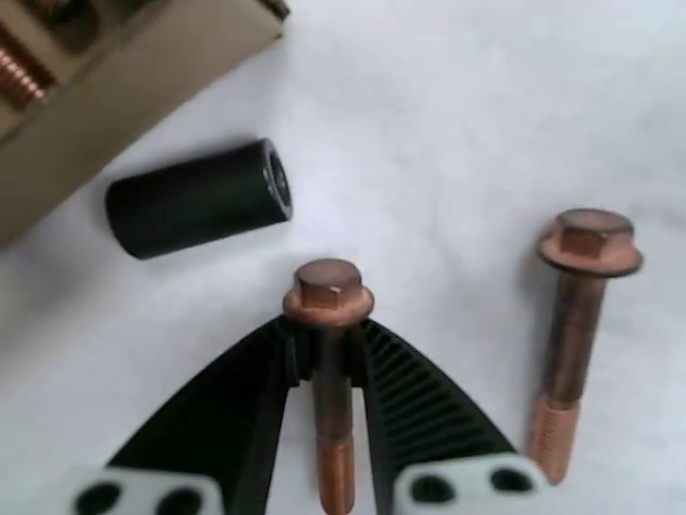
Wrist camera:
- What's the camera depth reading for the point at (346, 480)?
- 129 mm
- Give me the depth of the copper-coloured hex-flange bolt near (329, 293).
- 108 mm
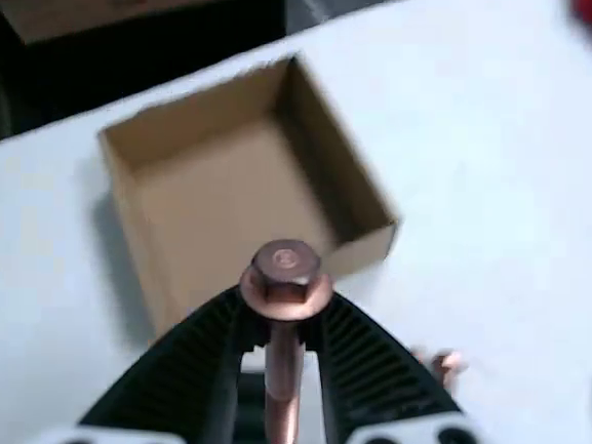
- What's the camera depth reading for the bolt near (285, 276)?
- 117 mm
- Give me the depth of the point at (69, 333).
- 333 mm
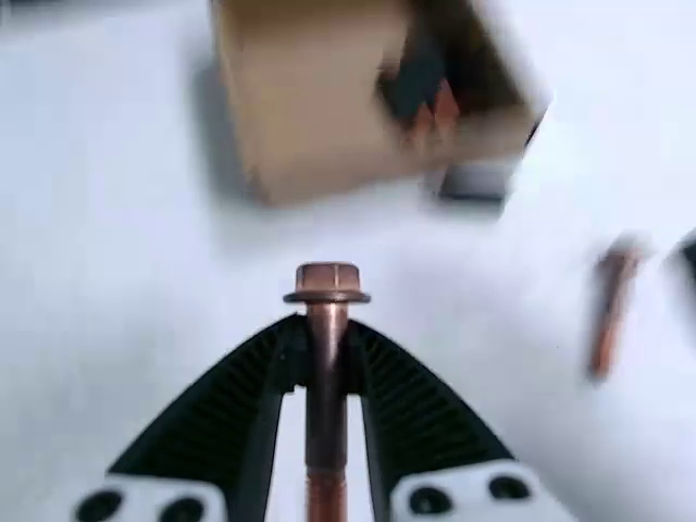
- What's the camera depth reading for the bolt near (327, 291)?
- 128 mm
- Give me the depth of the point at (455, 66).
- 358 mm
